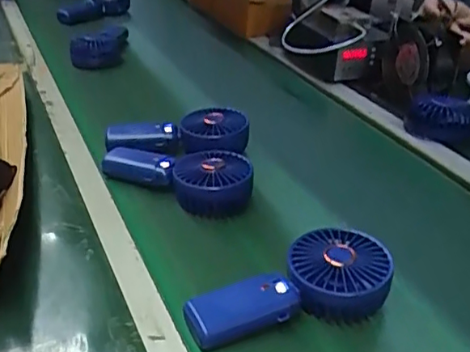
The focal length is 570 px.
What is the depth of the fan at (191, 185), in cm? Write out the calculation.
Edges: (102, 170), (254, 174)
Real size ≈ 18.1 cm
Size in the image = √((254 - 102)² + (174 - 170)²) = 152 px
Distance from the camera = focal length · real size / size in the image = 570 · 18.1 / 152 = 67.9 cm
